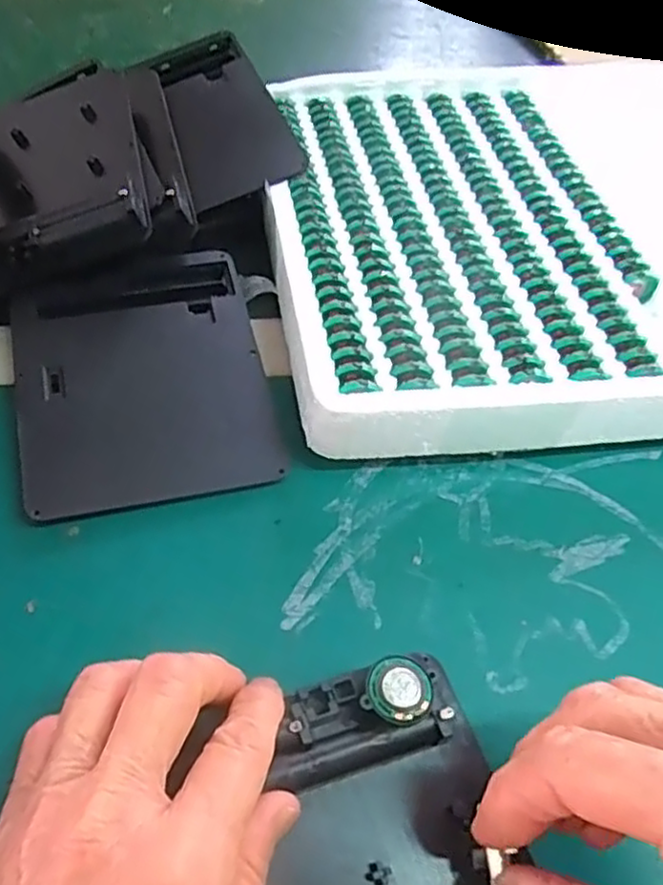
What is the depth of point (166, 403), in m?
0.312
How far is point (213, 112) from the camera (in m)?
0.380
